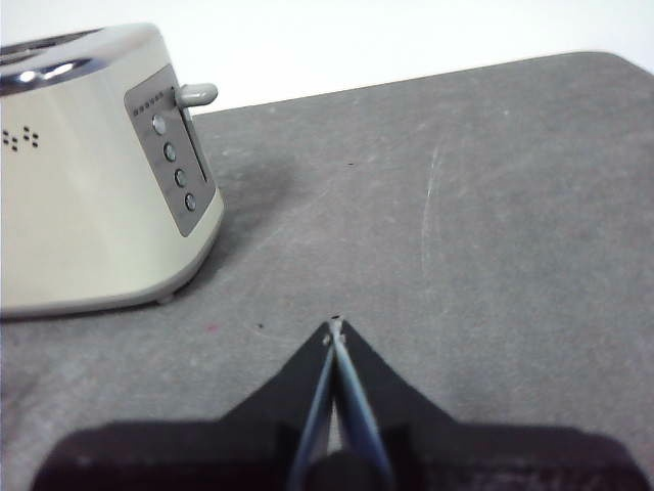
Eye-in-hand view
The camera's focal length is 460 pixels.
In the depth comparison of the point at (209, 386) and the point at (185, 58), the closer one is the point at (209, 386).
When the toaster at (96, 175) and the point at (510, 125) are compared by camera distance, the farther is the point at (510, 125).
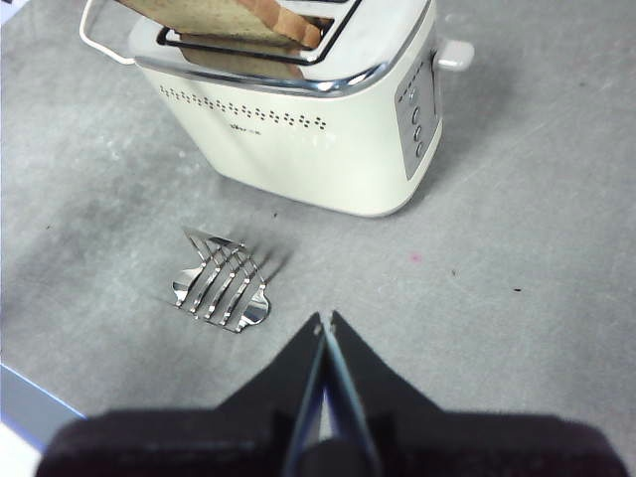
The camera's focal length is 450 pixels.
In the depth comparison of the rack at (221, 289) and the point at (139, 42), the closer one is the point at (139, 42).
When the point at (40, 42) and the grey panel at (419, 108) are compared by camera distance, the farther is the point at (40, 42).
